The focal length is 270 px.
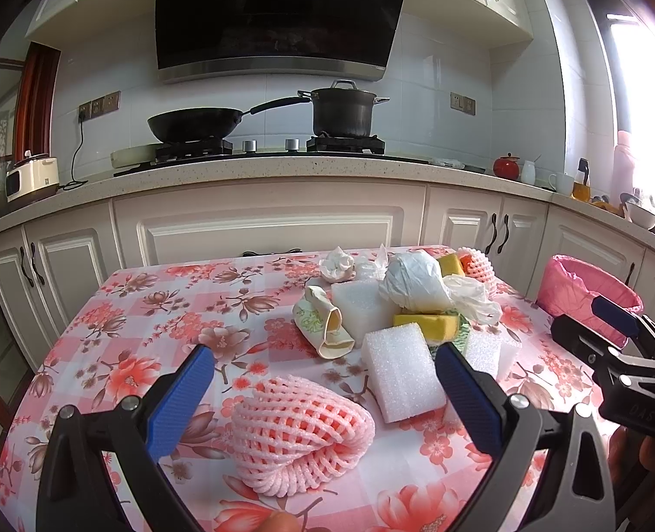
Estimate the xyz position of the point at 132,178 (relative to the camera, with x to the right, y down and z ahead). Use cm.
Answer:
(-39.7, -18.2, 41.6)

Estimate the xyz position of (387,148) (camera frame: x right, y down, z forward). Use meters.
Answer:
(0.274, -0.533, 1.109)

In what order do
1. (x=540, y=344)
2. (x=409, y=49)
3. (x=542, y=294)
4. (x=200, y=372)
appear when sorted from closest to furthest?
(x=200, y=372), (x=540, y=344), (x=542, y=294), (x=409, y=49)

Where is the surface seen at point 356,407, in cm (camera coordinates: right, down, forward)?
(1.9, 9.1, 15.4)

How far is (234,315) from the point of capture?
0.348m

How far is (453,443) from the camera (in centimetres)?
17.5

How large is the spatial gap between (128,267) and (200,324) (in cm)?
36.2

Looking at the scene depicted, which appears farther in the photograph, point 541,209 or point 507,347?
point 541,209

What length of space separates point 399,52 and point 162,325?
1363 millimetres

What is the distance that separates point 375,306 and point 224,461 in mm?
218

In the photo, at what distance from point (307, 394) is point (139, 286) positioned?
426mm

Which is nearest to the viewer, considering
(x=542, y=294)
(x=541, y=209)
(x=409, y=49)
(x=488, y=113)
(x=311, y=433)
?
(x=311, y=433)

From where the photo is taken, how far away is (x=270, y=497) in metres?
0.136

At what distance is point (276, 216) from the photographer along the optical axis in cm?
55.5

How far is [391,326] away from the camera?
11.40 inches

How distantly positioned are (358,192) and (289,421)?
51.2 cm

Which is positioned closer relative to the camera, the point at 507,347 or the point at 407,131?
the point at 507,347

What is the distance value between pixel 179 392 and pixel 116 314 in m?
0.375

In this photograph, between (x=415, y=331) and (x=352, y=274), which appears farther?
(x=352, y=274)

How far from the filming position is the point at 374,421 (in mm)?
206

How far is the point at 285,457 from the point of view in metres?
0.122

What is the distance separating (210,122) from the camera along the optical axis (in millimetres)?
609

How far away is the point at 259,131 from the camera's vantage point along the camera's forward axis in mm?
968
